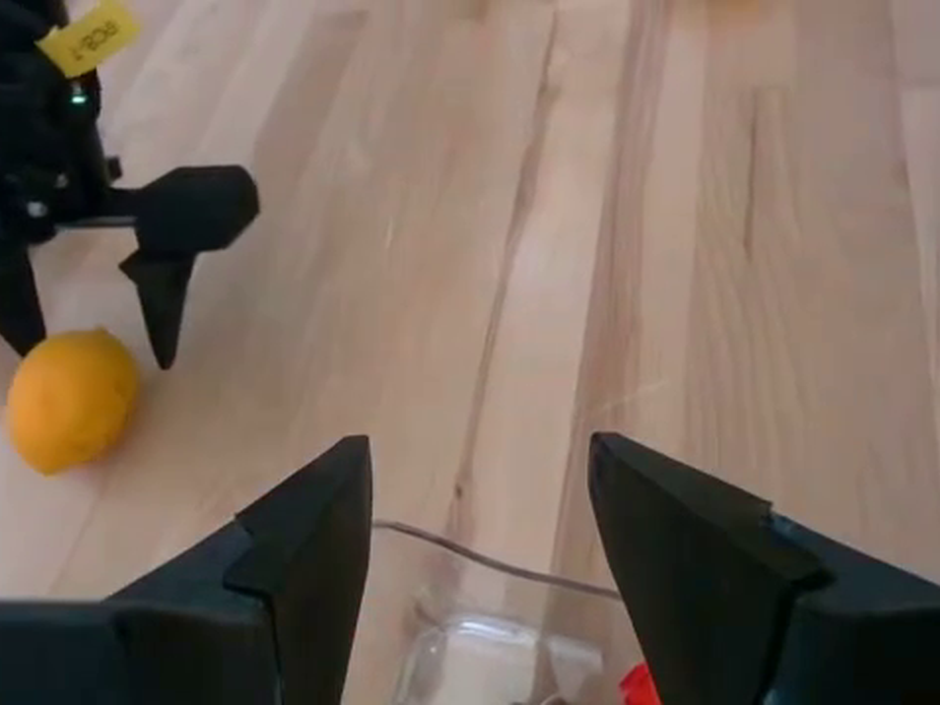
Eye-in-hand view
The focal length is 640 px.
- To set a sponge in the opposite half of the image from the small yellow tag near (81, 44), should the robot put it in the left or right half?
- Right
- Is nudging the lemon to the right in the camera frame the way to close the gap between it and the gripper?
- Yes
